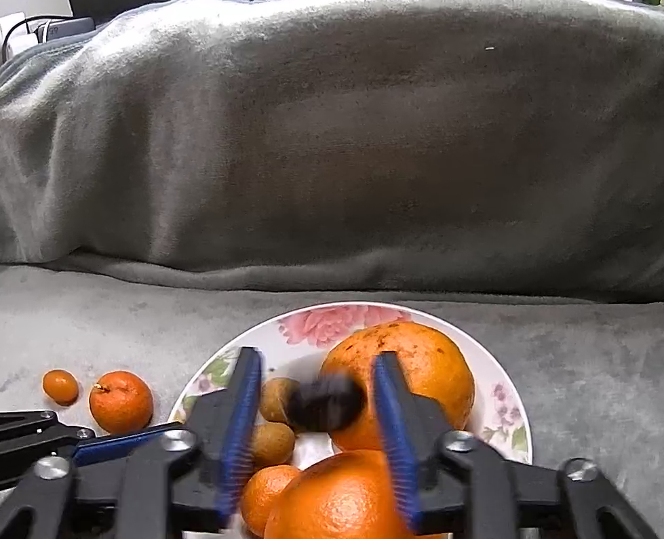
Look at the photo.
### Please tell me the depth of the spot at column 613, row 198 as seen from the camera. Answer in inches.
8.2

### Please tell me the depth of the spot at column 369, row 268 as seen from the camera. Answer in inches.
11.7

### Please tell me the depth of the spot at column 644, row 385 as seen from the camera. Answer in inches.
7.7

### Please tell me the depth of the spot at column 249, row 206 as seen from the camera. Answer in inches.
10.8

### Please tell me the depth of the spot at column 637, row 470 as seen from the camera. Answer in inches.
6.3

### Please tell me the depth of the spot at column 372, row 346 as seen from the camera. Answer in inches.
7.3

